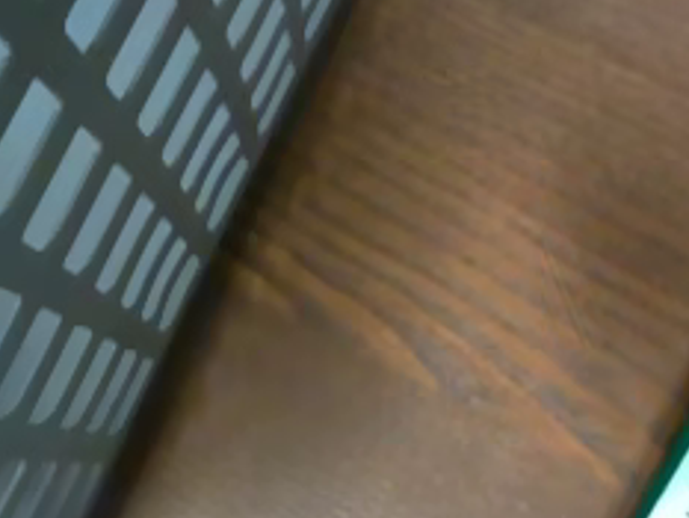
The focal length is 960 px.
Pixel 379,498 and pixel 16,176 differ in depth, and the closer of them is pixel 16,176.
The distance from the camera to pixel 297,454 is 345 mm.
The camera sees pixel 202,486 at a depth of 346 mm.
The distance between the lens and pixel 152,451 is 353 mm.
Along the camera's viewing axis, pixel 226,389 is 355 mm out.
The estimated depth of pixel 660,208 from the camera is 350 mm.
